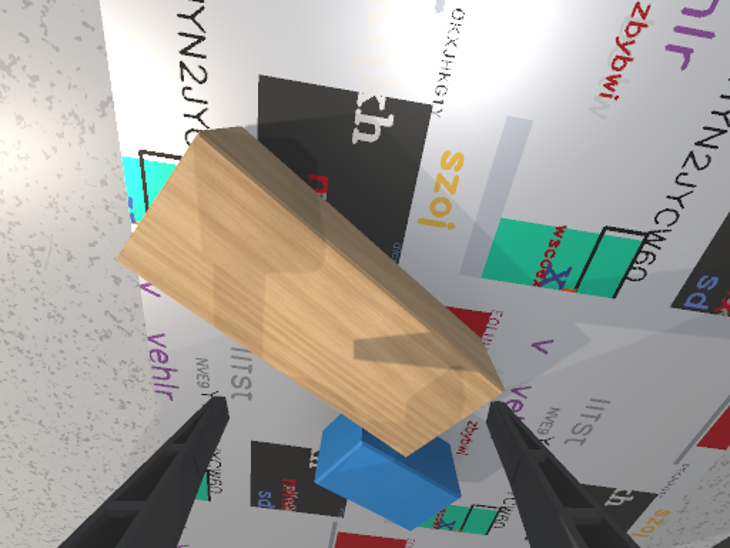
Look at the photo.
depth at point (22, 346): 17.9 centimeters
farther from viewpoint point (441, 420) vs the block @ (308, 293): Point (441, 420)
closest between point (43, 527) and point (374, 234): Point (374, 234)
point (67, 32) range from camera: 11.9 centimeters
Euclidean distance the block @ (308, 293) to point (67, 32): 12.3 centimeters
